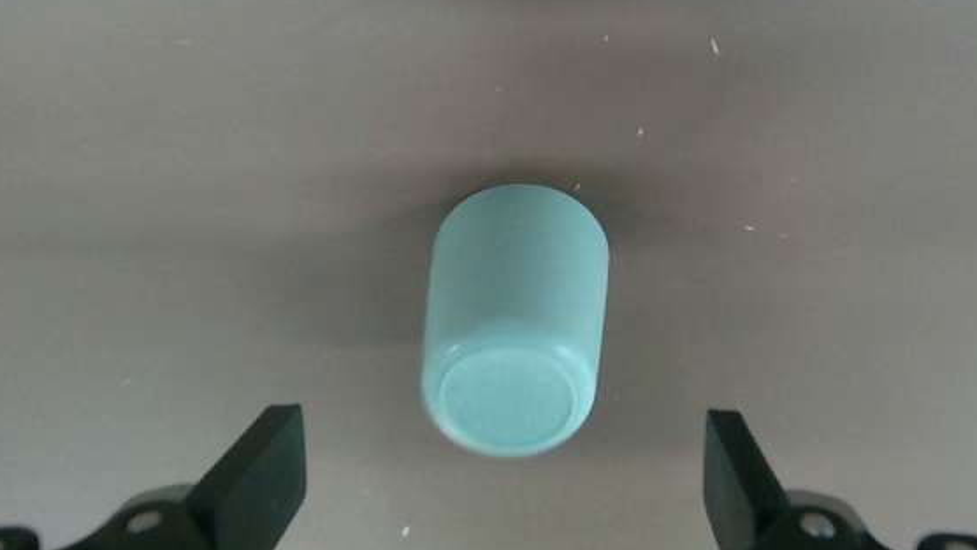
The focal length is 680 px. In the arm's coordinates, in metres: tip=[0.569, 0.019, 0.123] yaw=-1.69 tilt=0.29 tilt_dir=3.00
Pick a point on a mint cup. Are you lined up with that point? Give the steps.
Mint cup: at (522, 253)
Going straight down, the gripper lands at: (523, 266)
Offset right in the picture ≈ 0.000 m
Offset up in the picture ≈ -0.002 m
Picture right, in the arm's axes = (cos(yaw), sin(yaw)) = (cos(-1.69), sin(-1.69)) = (-0.119, -0.993)
Picture up, in the arm's axes = (-sin(yaw), cos(yaw)) = (0.993, -0.119)
Move = offset right × picture right + offset up × picture up = 0.000 × (-0.119, -0.993) + (-0.002) × (0.993, -0.119) = (-0.002, 0.000) m
Target = tip + move = (0.569, 0.019) + (-0.002, 0.000) = (0.567, 0.019) m
Length of the move = √((-0.002)² + 0.000²) = 0.002 m
Lined up (within 0.02 m)? 0.002 < 0.02, so yes
